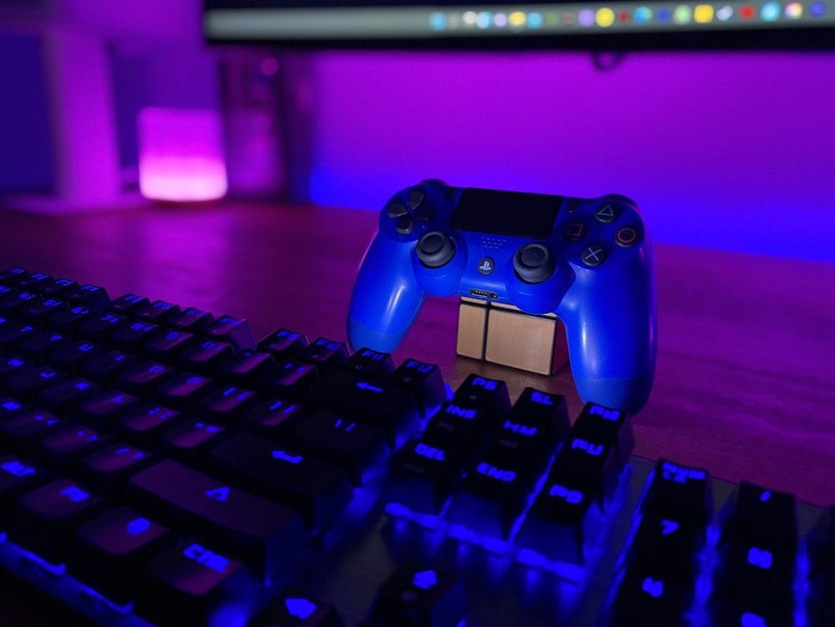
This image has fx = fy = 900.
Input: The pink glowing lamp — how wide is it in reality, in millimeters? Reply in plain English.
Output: Somewhere near 94mm.
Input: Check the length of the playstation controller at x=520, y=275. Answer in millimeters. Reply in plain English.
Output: It's about 133mm long.
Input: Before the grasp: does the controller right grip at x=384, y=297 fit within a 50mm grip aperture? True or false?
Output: True.
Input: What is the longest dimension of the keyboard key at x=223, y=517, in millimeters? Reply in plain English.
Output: It's about 57mm long.
